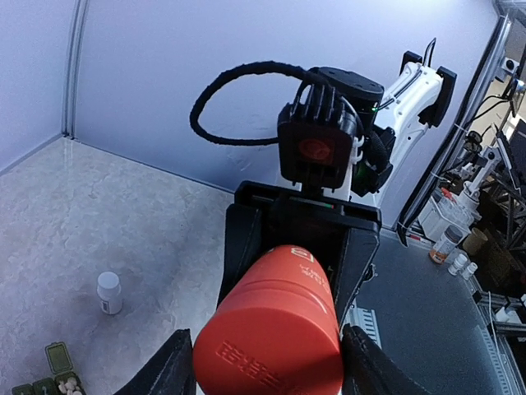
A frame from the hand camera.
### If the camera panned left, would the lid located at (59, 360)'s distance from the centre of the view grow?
no

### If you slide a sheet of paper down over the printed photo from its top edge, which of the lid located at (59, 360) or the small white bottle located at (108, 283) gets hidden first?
the small white bottle

